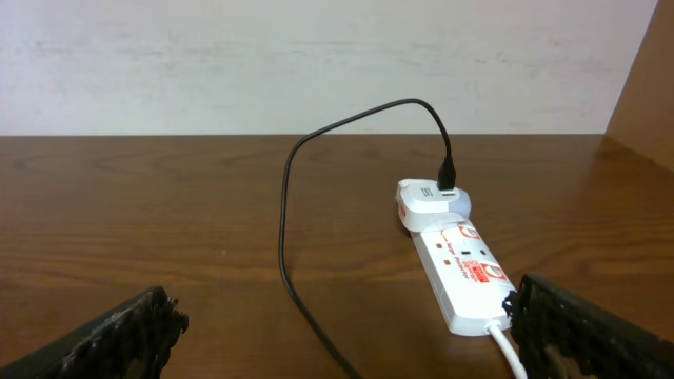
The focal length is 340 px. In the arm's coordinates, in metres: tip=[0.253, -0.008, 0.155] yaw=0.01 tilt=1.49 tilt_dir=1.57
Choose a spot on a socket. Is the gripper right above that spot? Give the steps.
Socket: at (457, 267)
Going straight down, the gripper lands: below the picture
Error right in the picture ≈ 0.112 m
Error up in the picture ≈ 0.164 m
Picture right, in the arm's axes = (cos(yaw), sin(yaw)) = (cos(0.01), sin(0.01)) = (1.000, 0.010)
Picture up, in the arm's axes = (-sin(yaw), cos(yaw)) = (-0.010, 1.000)
Move = error right × picture right + error up × picture up = 0.112 × (1.000, 0.010) + 0.164 × (-0.010, 1.000) = (0.110, 0.165) m
Goal = tip + move = (0.253, -0.008) + (0.110, 0.165) = (0.363, 0.157) m
Distance to move = √(0.110² + 0.165²) = 0.198 m
Lined up (within 0.02 m)? 0.198 ≥ 0.02, so no
